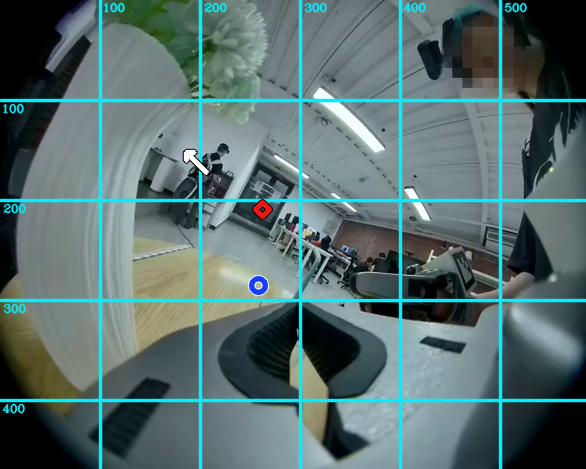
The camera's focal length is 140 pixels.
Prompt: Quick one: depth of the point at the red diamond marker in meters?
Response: Somewhere near 4.82 m.

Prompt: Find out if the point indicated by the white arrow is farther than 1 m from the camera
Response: yes

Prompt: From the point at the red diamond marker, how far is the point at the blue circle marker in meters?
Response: Just about 4.66 m.

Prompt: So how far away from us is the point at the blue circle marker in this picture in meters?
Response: About 0.40 m from the camera.

